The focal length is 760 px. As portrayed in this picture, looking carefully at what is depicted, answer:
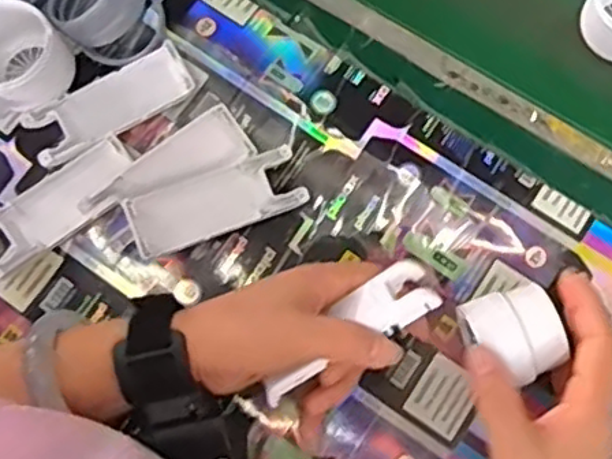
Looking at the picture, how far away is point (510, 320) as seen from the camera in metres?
0.413

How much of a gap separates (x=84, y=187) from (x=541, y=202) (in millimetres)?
287

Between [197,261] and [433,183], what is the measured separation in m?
0.156

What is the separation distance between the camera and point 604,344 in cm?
38.9

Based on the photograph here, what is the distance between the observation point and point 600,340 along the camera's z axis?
0.390 m

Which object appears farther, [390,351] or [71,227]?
[71,227]

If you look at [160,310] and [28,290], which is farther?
[28,290]

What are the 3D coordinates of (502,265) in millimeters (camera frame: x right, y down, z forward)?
(122, 22, 461)

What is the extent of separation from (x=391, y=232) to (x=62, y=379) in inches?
8.00

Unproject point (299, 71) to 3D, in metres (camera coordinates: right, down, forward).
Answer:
(-0.003, -0.104, 0.494)

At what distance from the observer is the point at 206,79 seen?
50.2 cm

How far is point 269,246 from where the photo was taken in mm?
483

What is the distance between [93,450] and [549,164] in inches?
12.01

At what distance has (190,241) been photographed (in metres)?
0.473

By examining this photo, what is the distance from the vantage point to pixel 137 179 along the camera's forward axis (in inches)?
18.72

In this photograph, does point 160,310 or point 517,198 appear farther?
point 517,198

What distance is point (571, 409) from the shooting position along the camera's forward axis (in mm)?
370

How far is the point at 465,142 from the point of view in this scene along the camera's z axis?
475 mm

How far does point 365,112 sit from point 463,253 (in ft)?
0.361

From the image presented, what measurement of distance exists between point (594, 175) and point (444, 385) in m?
0.162

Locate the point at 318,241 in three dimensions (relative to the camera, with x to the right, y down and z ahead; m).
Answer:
(0.010, 0.006, 0.480)
